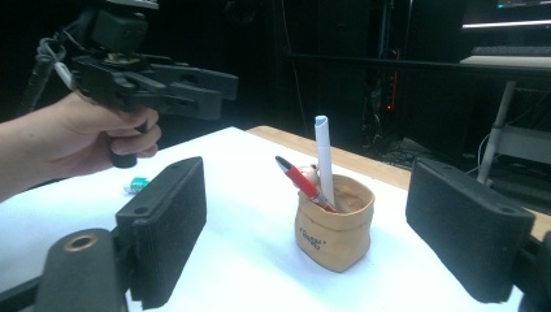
**More than 220 centimetres between the camera and the spot at pixel (x=435, y=42)? Return a boolean.**
False

**From where this photo was taken, how far away is the spot at pixel (x=421, y=185)?**
9.0 centimetres

**How far off is the cup seen at (x=335, y=228) from whoever took this picture?**
26.7 centimetres

**How much is the distance from the spot at pixel (x=435, y=42) to the cup seen at (x=335, y=228)?**
184.9 centimetres

**If I'm looking through this camera, how far away is the spot at pixel (x=465, y=98)?**
150.6 centimetres

**Which is farther from the spot the photo was taken from, the spot at pixel (x=534, y=27) or the spot at pixel (x=385, y=96)?**
The spot at pixel (x=385, y=96)

**How long would a straight line from the spot at pixel (x=385, y=96) to the spot at pixel (x=211, y=282) be?**
203.5 centimetres

